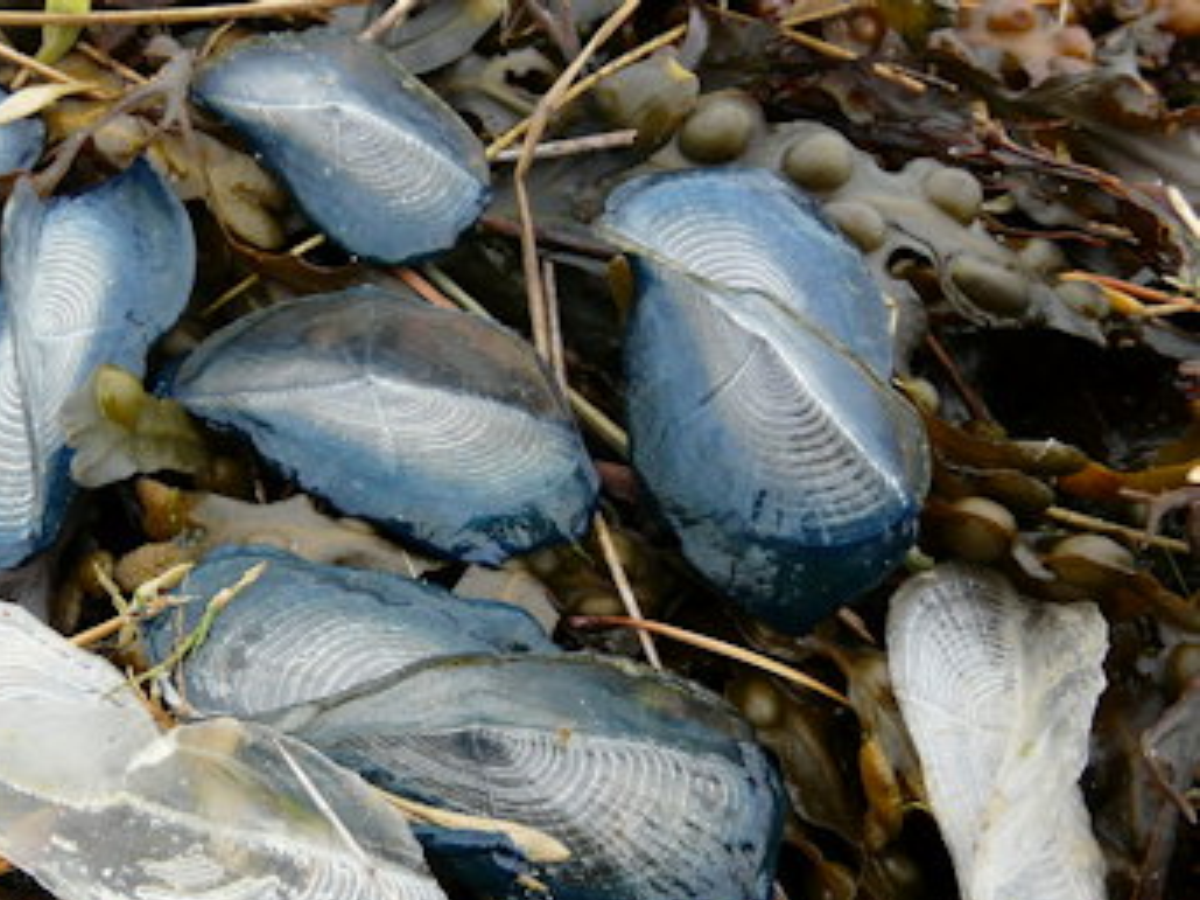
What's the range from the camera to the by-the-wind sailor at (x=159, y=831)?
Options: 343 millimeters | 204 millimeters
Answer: 204 millimeters
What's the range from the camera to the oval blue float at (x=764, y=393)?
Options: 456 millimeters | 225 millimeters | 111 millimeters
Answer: 225 millimeters
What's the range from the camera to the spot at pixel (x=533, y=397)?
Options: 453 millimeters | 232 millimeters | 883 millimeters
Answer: 232 millimeters
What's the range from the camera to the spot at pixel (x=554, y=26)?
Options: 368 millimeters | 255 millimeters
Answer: 255 millimeters
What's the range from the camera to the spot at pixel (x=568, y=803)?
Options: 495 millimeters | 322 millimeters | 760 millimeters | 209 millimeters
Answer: 209 millimeters
